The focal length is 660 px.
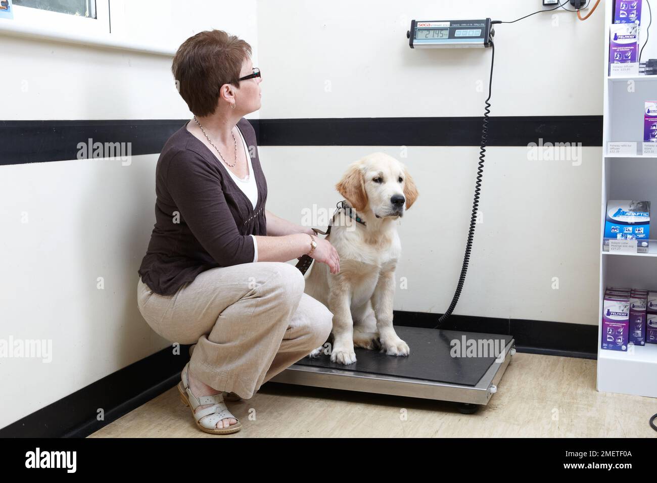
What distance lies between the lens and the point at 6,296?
176cm

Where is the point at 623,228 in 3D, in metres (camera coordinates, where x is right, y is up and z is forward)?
(1.08, 0.05, 2.41)

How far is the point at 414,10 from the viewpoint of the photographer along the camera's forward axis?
2.87 metres

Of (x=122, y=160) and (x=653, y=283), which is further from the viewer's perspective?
(x=653, y=283)

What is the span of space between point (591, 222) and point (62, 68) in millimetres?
2091

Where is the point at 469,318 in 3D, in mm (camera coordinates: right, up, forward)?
(640, -347, 2982)

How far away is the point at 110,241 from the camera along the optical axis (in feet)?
7.05

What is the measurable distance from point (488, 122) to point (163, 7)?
1.40 meters

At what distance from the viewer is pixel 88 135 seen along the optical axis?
203 cm

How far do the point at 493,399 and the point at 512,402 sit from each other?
2.7 inches

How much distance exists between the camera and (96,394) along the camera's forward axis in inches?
83.7

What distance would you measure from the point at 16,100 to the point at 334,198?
1.59 m

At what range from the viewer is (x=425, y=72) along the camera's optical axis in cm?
289

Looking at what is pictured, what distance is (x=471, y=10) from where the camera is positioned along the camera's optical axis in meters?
2.79

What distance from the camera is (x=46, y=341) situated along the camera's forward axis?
6.25 feet

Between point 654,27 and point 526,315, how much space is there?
1265 mm

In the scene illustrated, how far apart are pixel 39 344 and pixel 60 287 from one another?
0.17 metres

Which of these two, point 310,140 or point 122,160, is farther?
point 310,140

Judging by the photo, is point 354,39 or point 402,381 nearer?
point 402,381

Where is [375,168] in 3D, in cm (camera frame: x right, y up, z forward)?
(17, 25, 231)

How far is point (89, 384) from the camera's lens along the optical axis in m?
2.10
